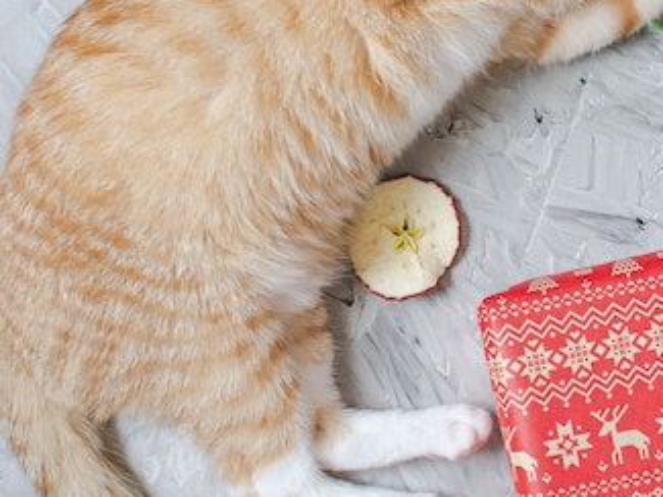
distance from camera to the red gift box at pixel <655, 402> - 89cm
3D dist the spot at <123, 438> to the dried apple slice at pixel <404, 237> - 20cm
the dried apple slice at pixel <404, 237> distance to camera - 102cm
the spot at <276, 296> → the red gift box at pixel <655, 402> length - 23cm
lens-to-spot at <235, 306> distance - 97cm
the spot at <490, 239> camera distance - 102cm
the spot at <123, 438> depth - 104cm
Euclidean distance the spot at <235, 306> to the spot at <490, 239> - 15cm
